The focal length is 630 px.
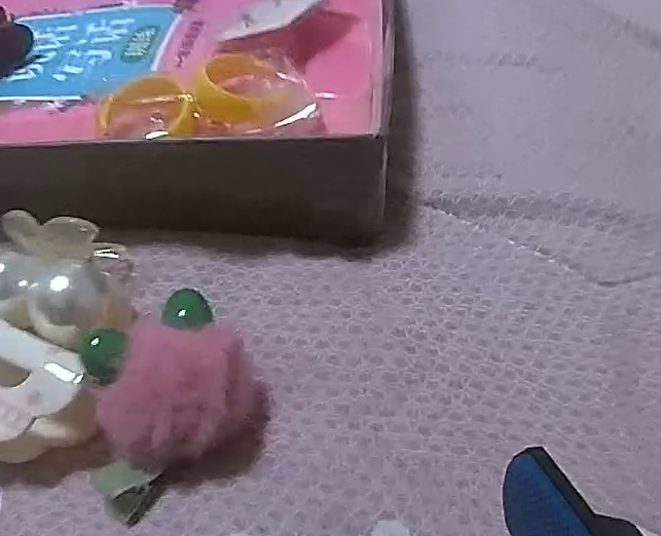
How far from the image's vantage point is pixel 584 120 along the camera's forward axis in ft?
0.764

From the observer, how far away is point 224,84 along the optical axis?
0.748 ft

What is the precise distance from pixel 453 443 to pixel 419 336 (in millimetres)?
33

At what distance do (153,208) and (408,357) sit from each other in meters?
0.090

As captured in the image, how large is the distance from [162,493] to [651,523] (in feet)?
0.410

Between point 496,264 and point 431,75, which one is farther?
point 431,75

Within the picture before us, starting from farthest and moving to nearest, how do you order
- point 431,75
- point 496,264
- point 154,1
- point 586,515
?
1. point 154,1
2. point 431,75
3. point 496,264
4. point 586,515

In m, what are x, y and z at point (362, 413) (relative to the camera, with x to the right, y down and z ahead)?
(0.009, 0.037, 0.159)

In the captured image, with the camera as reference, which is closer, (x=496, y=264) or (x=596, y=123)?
(x=496, y=264)

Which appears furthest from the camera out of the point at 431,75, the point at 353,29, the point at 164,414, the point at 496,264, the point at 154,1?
the point at 154,1

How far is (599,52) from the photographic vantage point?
267 millimetres

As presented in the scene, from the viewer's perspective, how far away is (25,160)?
0.577 ft

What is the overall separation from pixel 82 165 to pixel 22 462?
0.291 feet

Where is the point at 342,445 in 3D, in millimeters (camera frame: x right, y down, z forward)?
(4, 44, 154)

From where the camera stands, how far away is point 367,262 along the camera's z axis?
0.621ft

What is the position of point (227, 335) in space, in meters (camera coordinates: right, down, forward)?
(-0.025, 0.016, 0.151)

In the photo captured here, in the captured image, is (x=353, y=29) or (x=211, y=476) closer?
(x=211, y=476)

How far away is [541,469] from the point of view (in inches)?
4.10

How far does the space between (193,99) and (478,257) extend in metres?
0.116

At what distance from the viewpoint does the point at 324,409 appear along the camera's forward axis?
160 millimetres

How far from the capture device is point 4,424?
13.8 cm

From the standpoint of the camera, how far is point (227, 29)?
0.273 metres

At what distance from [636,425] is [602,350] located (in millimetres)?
24
